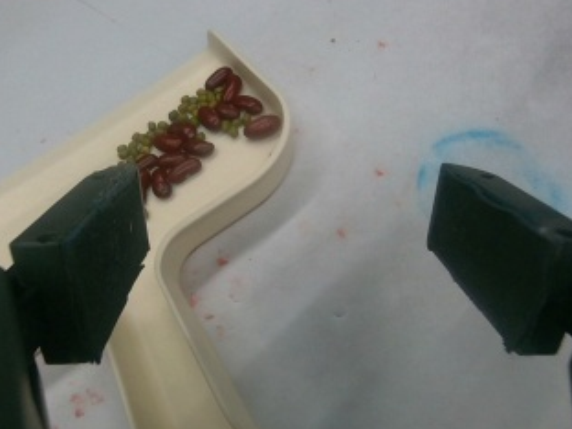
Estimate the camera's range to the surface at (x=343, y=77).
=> 18.3 cm
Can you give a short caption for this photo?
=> Gripper beside a tray of mixed beans
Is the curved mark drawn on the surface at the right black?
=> No, the curved mark is blue.
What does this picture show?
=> Two dark gripper fingers are held over a pale, stained surface, beside a cream-coloured curved tray holding dark red beans and small green ones.
